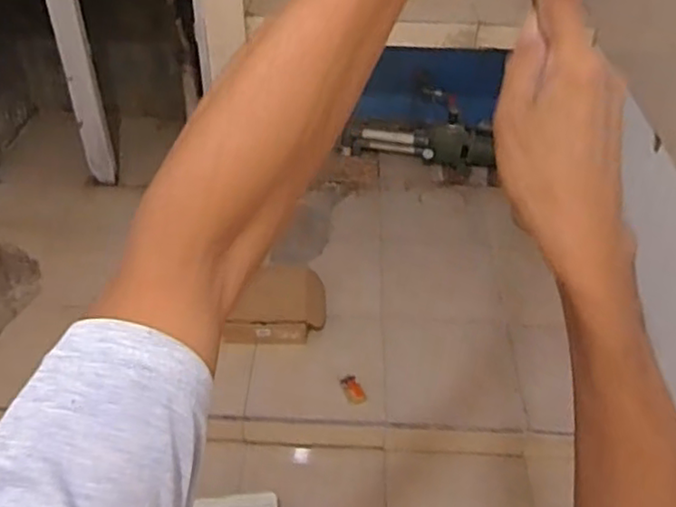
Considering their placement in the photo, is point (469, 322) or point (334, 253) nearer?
point (469, 322)

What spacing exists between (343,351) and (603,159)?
5.763 feet

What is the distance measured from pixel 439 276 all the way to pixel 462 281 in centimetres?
8.2

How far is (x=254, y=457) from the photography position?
1.862m

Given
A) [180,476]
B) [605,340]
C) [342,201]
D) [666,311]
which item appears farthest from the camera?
[342,201]

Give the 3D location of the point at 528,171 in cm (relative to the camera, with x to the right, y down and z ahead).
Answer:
(9.8, -4.2, 33.4)

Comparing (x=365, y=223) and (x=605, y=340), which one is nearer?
(x=605, y=340)

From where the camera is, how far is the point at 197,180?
28.2cm

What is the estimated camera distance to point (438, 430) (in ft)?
6.017

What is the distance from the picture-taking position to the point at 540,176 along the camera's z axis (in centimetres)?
33.2

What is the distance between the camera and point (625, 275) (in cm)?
32.9

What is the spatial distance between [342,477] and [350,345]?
0.413 metres

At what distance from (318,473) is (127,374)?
168.9 centimetres

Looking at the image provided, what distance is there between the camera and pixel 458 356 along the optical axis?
79.33 inches

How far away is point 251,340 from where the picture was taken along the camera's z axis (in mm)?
1996

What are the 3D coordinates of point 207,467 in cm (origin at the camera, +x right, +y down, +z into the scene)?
(-36.8, 60.7, 184.6)

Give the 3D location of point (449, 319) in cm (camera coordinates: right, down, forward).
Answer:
(37.0, 21.7, 215.7)

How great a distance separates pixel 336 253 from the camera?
2452 mm

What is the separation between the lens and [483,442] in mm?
1770

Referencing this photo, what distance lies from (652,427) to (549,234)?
0.349 ft

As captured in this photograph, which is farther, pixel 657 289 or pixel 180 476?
pixel 657 289

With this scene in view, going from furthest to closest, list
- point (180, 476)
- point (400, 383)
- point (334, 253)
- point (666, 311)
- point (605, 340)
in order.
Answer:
point (334, 253) > point (400, 383) > point (666, 311) > point (605, 340) > point (180, 476)

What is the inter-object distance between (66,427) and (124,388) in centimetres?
2.5
